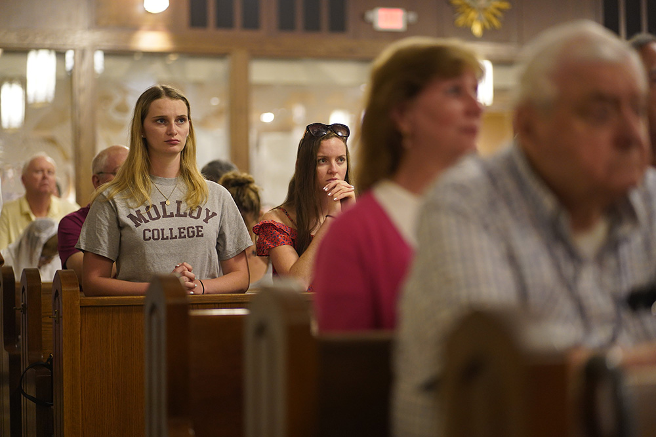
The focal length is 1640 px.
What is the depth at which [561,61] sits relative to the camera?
8.81 ft

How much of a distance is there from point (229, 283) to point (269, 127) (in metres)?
9.61

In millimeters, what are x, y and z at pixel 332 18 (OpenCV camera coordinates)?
(49, -1996, 16266)

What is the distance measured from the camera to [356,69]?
16.6m

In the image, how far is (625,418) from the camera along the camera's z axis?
2117 millimetres

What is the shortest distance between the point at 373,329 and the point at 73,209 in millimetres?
10277

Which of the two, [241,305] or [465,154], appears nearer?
[465,154]

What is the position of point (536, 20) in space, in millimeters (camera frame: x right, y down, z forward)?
(2186, -2079, 17172)

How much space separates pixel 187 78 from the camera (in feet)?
51.5

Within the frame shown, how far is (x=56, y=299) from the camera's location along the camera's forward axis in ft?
20.7

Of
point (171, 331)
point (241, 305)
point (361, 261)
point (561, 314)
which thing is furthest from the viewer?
point (241, 305)

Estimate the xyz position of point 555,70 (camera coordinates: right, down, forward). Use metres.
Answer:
(0.37, -0.24, 2.70)

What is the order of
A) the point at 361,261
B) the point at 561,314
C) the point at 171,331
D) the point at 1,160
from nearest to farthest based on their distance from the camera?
the point at 561,314 → the point at 361,261 → the point at 171,331 → the point at 1,160

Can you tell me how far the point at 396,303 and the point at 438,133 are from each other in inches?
15.6

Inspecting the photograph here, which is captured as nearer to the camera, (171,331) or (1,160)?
(171,331)

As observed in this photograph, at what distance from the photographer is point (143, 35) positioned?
1528 cm

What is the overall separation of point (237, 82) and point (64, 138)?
1.82 metres

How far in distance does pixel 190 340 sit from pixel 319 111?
12672mm

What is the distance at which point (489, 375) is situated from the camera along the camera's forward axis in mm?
2031

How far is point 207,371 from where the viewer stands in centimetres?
394

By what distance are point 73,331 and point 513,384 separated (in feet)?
13.8

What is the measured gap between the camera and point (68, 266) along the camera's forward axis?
8.19 metres

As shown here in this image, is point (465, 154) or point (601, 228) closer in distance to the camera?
point (601, 228)
